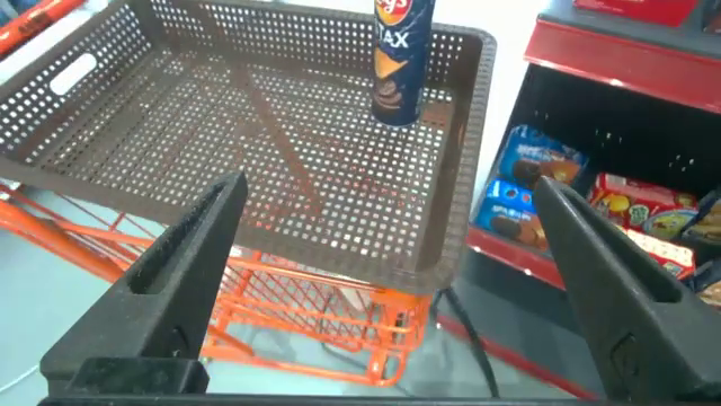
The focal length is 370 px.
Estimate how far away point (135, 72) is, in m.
0.544
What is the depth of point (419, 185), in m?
0.416
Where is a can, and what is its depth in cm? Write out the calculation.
Location: (397, 95)
Edge pixels: (373, 61), (426, 63)
Apparent span = sqrt((426 - 373)^2 + (63 - 61)^2) = 53 px
Physical span ≈ 5.6 cm
Depth = focal length * physical span / apparent span = 370 * 5.6 / 53 = 39.1 cm
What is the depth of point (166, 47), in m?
0.574
